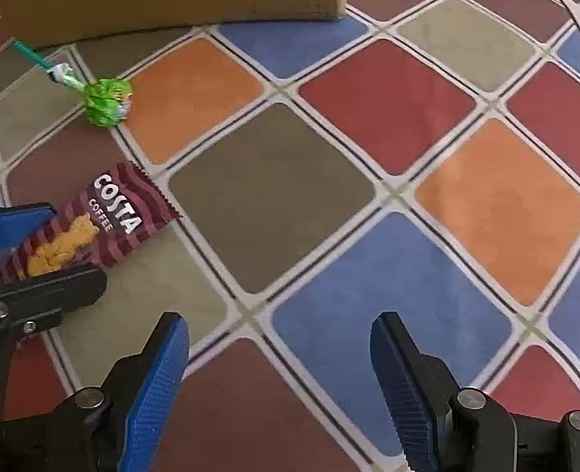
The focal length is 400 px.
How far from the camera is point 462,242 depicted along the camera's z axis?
147 mm

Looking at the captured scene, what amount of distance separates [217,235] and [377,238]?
62 millimetres

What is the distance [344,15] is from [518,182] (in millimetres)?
134

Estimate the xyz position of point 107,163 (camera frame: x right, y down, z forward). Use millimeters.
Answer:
(-88, -34, 177)

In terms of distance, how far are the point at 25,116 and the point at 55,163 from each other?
58mm

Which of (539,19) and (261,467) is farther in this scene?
(539,19)

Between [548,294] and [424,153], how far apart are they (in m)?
0.079

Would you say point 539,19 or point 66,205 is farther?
point 539,19

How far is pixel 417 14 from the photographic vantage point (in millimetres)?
207

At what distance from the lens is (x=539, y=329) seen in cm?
12.8

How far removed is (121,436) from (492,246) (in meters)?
0.141

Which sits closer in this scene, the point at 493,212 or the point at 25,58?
the point at 493,212

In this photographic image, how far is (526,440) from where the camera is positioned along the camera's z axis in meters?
0.067

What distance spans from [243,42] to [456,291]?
6.62 inches

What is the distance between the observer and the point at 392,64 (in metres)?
0.189

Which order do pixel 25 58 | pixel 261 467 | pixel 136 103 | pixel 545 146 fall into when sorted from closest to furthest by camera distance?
pixel 261 467, pixel 545 146, pixel 136 103, pixel 25 58

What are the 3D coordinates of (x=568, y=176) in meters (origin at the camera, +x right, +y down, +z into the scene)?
(0.131, -0.026, 0.154)

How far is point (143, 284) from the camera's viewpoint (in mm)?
151

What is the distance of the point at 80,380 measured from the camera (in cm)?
13.5

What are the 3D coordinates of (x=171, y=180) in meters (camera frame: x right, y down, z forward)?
(-0.052, -0.024, 0.170)

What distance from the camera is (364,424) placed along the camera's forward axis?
0.395ft

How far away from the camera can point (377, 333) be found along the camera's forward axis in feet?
0.362

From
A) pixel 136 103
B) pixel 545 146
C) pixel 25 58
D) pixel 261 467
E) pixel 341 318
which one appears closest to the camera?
pixel 261 467
